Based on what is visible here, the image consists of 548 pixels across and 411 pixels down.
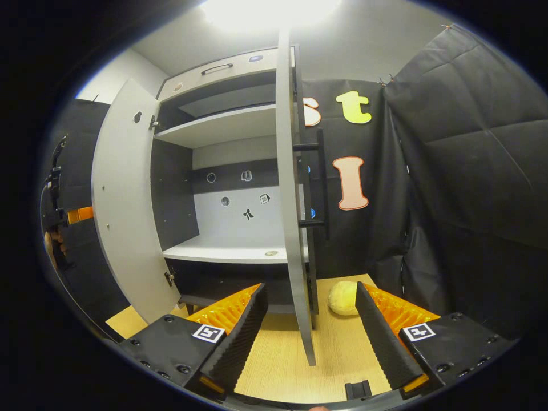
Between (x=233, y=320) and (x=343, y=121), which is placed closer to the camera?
(x=233, y=320)

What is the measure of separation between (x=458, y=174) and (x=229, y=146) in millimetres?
951

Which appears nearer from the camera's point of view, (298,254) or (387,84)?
(298,254)

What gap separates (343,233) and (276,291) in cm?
59.4

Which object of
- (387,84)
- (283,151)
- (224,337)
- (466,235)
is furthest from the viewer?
(387,84)

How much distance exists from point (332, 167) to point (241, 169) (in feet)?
1.72

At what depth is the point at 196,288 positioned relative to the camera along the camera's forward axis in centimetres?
58.8

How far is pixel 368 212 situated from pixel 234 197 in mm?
751

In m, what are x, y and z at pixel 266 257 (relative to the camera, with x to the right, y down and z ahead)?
(-0.026, 0.164, 0.500)

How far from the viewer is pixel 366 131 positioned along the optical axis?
0.95m

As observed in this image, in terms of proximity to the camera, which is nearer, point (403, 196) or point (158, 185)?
point (158, 185)

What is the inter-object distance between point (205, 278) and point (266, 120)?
2.329 feet

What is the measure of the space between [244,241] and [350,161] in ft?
2.50

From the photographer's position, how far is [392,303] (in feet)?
0.28

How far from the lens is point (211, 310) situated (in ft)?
0.32

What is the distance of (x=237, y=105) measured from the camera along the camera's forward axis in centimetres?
67.6

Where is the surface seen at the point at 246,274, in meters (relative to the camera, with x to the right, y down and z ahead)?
(-0.124, 0.317, 0.700)

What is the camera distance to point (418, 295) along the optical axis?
0.65 m

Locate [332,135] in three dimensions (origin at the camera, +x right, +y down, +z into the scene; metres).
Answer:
(0.330, -0.483, 0.981)

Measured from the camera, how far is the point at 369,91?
3.093 ft

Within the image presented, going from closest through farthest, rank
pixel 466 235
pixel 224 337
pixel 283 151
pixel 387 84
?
pixel 224 337
pixel 283 151
pixel 466 235
pixel 387 84

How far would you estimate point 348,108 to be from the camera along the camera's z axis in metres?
0.97

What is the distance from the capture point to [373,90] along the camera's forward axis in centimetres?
93.6
